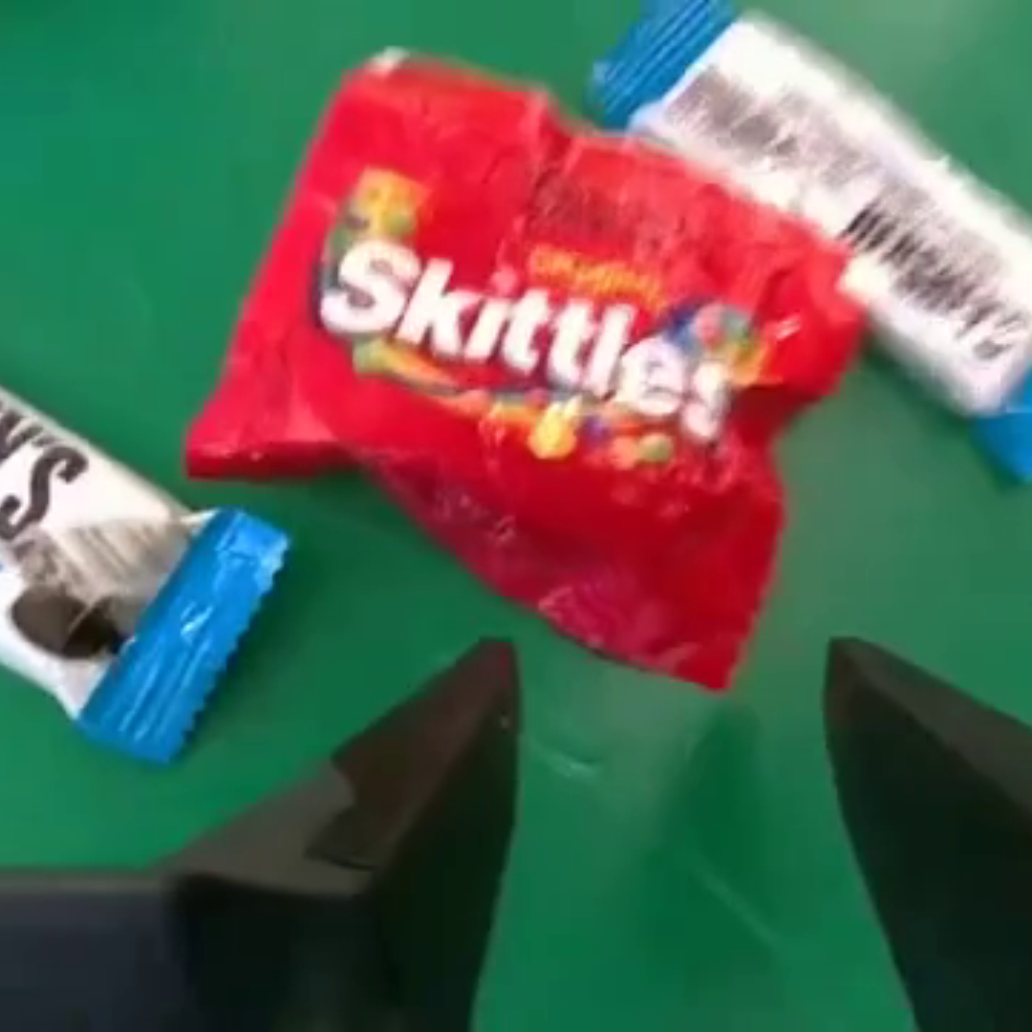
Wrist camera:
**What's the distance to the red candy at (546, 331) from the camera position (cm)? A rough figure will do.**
About 12 centimeters

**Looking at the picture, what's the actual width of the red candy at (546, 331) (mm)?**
About 72 millimeters

